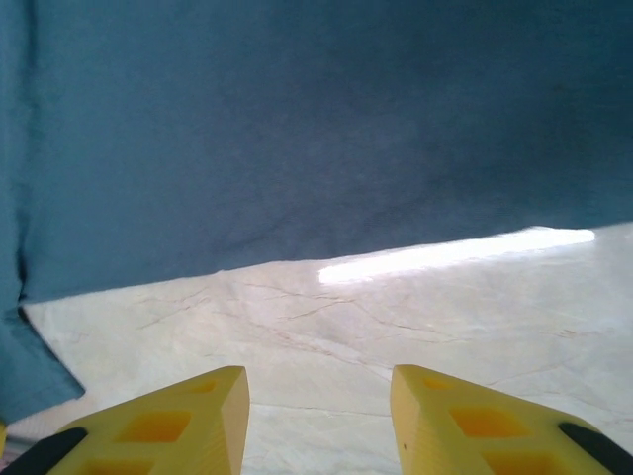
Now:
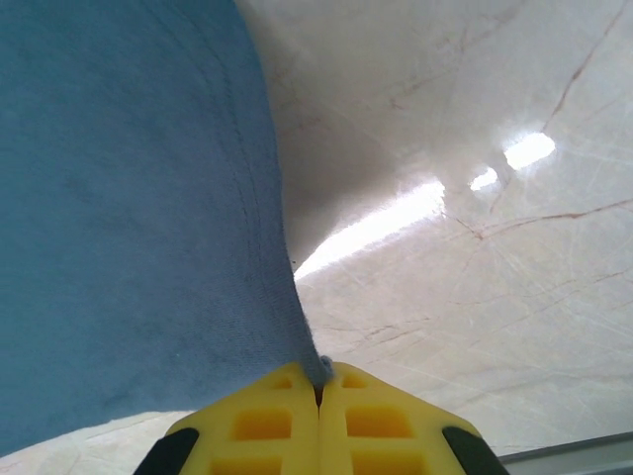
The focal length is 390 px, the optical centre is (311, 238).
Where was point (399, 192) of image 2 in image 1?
out of view
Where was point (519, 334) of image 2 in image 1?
out of view
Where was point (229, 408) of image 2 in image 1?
on the gripper
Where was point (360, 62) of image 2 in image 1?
out of view
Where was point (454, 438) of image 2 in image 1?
on the gripper
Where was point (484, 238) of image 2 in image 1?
out of view
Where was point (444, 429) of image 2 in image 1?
on the gripper
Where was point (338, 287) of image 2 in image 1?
[619, 364]
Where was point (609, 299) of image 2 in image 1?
out of view
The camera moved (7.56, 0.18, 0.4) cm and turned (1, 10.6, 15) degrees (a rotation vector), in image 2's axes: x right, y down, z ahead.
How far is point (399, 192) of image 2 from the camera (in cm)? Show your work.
Same point in image 1: out of view, so can't triangulate
Depth by eye ≈ 11.9 cm
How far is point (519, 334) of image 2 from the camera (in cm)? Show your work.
Same point in image 1: out of view, so can't triangulate
Depth by eye ≈ 14.3 cm
